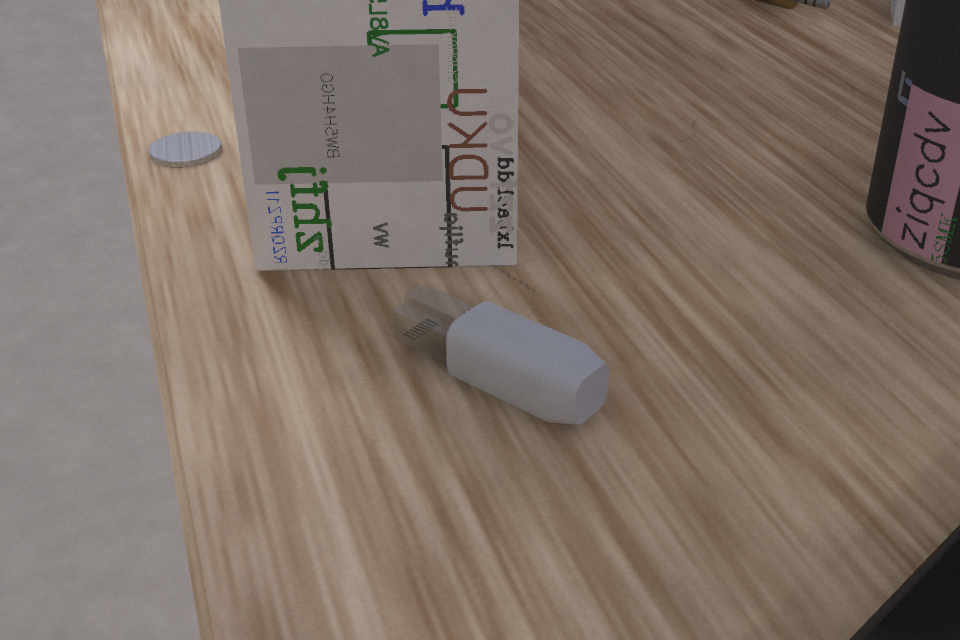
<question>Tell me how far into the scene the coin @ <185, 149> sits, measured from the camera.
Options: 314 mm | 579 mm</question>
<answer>314 mm</answer>
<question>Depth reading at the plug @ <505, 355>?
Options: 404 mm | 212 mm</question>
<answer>212 mm</answer>
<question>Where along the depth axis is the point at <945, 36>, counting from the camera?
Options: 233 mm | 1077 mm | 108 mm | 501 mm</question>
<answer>233 mm</answer>
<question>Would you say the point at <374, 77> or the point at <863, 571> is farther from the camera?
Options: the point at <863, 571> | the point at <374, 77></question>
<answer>the point at <374, 77></answer>
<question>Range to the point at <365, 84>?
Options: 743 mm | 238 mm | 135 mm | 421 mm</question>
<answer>238 mm</answer>
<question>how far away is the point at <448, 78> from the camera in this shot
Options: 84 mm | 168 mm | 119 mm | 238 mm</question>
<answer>238 mm</answer>
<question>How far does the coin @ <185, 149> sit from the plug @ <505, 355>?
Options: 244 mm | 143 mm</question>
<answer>143 mm</answer>
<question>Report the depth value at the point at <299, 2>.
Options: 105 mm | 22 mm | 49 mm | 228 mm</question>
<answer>228 mm</answer>
